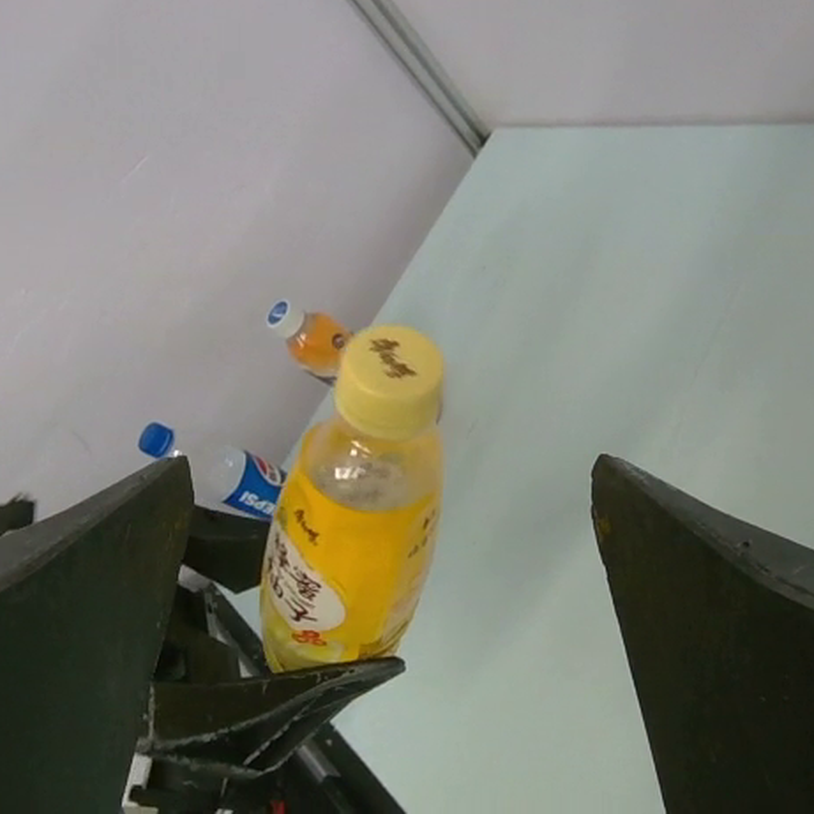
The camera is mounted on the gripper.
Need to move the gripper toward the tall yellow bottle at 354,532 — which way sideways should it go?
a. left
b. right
a. left

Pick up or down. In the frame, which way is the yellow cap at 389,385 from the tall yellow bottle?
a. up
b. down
a. up

